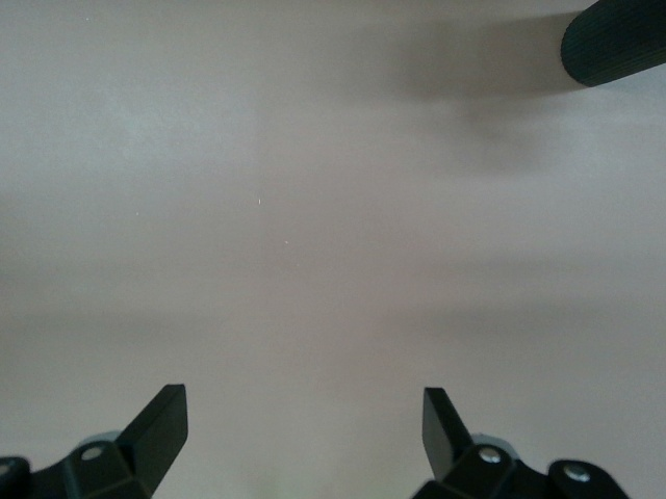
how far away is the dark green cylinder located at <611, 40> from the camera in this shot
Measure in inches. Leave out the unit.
16
